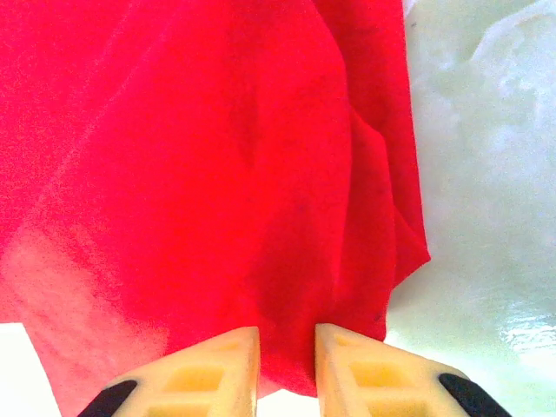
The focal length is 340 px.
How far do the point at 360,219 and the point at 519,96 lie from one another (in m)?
0.062

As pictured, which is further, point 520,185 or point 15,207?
point 15,207

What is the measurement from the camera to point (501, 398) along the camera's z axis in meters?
0.110

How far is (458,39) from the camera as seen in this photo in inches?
4.27

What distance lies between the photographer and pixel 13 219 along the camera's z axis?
5.24 inches

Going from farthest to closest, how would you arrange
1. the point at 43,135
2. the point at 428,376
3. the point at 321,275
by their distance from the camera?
the point at 43,135
the point at 321,275
the point at 428,376

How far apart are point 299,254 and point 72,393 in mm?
127

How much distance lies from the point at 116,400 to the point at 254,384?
0.033 m

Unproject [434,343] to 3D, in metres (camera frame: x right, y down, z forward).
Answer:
(0.053, 0.046, 0.116)

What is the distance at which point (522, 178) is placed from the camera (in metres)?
0.105

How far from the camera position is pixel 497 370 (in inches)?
4.33

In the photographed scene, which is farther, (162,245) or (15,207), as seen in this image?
(15,207)

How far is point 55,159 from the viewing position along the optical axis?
0.131 metres

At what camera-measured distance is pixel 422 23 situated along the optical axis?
0.366 feet

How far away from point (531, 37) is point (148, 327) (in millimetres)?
155

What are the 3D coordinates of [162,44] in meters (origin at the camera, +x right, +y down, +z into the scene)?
(-0.036, -0.051, 0.104)

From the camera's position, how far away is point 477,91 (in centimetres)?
10.8

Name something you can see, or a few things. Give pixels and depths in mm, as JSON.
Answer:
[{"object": "red t-shirt", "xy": [217, 173], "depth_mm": 107}]
